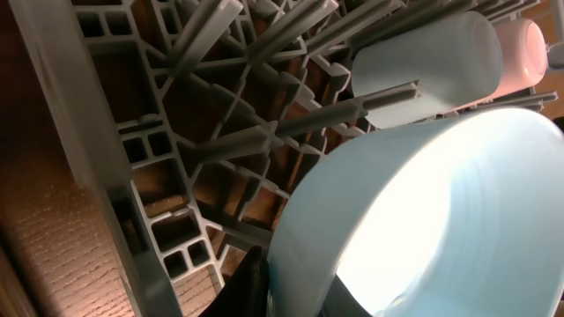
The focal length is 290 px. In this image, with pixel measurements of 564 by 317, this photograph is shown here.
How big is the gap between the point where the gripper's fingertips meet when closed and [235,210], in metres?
0.10

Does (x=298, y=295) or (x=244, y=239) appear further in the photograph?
(x=244, y=239)

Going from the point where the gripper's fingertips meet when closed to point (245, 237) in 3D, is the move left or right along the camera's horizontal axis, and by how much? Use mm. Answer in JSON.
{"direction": "left", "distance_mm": 23}

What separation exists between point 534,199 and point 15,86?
0.24 meters

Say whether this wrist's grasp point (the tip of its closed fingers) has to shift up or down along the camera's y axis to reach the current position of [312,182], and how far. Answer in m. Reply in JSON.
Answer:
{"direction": "up", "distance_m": 0.026}

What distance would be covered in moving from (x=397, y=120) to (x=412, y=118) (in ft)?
0.04

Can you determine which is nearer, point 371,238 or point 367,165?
point 367,165

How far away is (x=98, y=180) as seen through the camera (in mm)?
73

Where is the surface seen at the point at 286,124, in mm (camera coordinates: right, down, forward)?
(2, -22, 182)

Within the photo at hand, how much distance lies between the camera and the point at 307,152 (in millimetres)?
215

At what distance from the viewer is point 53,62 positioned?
0.07 m

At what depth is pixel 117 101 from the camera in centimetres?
15.4

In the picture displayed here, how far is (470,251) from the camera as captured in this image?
0.13 metres

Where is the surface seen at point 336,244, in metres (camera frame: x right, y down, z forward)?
(0.012, 0.020, 0.066)

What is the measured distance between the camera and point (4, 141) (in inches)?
5.29

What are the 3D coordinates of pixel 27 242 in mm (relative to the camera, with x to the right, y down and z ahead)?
(-124, 40, 137)

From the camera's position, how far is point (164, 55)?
161 millimetres

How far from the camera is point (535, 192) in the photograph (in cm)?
11.6

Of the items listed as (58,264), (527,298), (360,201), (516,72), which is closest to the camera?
(360,201)

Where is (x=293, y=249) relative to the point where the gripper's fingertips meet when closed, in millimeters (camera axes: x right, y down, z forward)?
(4, -9, -18)

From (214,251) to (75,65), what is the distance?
0.436 feet

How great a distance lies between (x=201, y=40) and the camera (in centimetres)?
12.4

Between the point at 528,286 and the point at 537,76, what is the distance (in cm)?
19.8

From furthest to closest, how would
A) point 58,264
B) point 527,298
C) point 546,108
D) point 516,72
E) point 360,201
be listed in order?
point 546,108 > point 516,72 > point 58,264 > point 527,298 > point 360,201

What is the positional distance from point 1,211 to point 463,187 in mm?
212

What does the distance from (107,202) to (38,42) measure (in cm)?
4.2
